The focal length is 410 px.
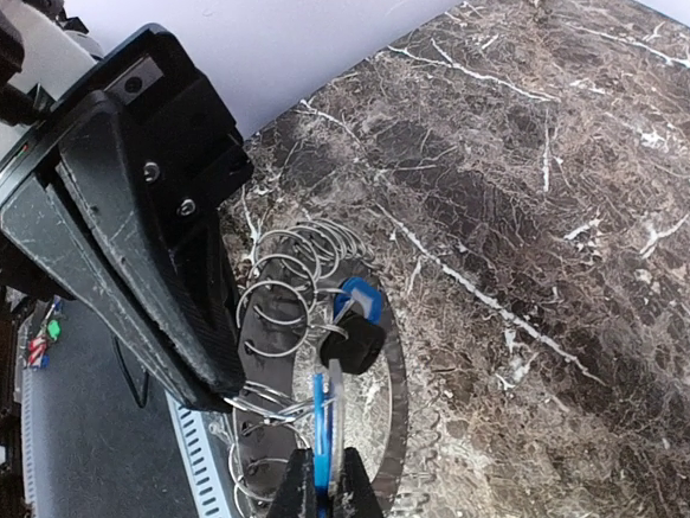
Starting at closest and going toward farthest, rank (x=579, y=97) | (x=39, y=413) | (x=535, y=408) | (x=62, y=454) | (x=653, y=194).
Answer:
1. (x=535, y=408)
2. (x=653, y=194)
3. (x=579, y=97)
4. (x=62, y=454)
5. (x=39, y=413)

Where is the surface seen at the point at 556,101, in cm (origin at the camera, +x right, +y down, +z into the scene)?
(24.3, -17.7, 39.6)

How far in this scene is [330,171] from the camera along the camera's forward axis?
47.8cm

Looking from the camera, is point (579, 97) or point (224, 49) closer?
point (579, 97)

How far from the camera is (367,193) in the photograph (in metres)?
0.438

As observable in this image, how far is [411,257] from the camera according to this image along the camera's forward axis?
37.9 centimetres

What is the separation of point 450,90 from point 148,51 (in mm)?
437

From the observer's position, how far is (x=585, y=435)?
244 mm

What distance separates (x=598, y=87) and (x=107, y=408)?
71.8 cm

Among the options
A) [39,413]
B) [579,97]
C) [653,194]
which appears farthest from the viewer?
[39,413]

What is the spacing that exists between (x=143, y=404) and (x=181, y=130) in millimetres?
401

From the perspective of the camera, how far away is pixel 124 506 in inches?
13.92

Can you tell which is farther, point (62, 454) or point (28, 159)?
point (62, 454)

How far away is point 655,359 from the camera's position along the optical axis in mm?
245

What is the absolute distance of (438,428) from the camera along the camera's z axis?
29.3 cm

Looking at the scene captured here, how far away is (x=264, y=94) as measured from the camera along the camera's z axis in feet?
1.930

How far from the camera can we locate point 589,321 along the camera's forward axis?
0.927ft

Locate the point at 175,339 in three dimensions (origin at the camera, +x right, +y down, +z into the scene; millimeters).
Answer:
(-37, 18, 83)

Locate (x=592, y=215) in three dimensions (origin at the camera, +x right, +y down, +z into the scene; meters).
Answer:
(0.225, -0.039, 0.322)

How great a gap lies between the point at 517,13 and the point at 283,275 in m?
0.511

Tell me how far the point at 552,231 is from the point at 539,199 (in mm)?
37

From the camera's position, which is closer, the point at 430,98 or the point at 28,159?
the point at 28,159

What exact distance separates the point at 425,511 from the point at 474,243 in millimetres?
232
